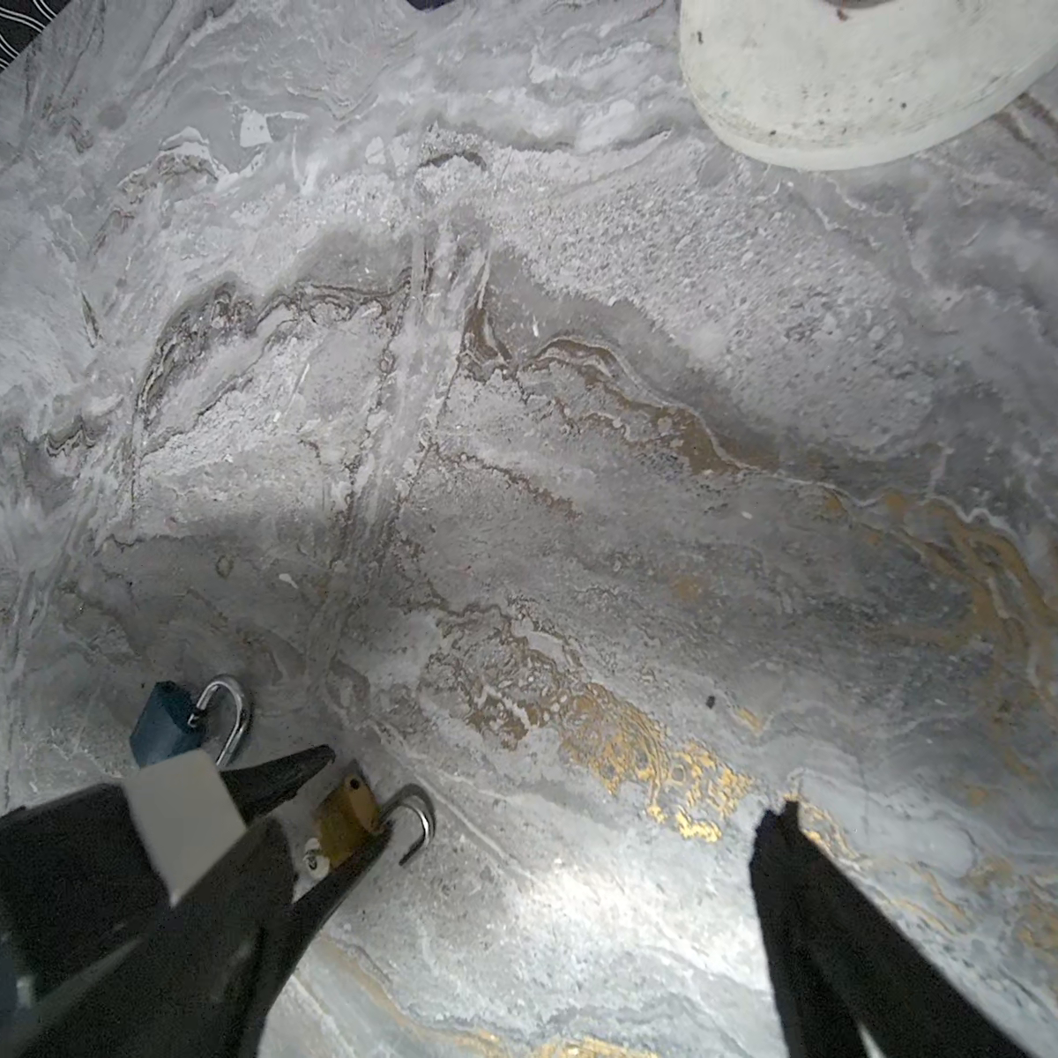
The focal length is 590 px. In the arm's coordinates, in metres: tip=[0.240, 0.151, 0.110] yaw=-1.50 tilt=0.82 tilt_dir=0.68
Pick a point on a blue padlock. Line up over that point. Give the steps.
Blue padlock: at (171, 729)
Where the gripper would land: (689, 744)
Offset right in the image ≈ -0.249 m
Offset up in the image ≈ -0.012 m, ignoring height (the point only appears above the landing spot because of the viewpoint)
Image right, in the arm's axes = (cos(yaw), sin(yaw)) = (cos(-1.50), sin(-1.50)) = (0.071, -0.997)
Image up, in the arm's axes = (-sin(yaw), cos(yaw)) = (0.997, 0.071)
Move = offset right × image right + offset up × image up = -0.249 × (0.071, -0.997) + (-0.012) × (0.997, 0.071) = (-0.030, 0.247) m
Target = tip + move = (0.240, 0.151) + (-0.030, 0.247) = (0.210, 0.398) m
Length of the move = √((-0.030)² + 0.247²) = 0.249 m
Lined up to begin with (within 0.02 m)? 0.249 ≥ 0.02, so no
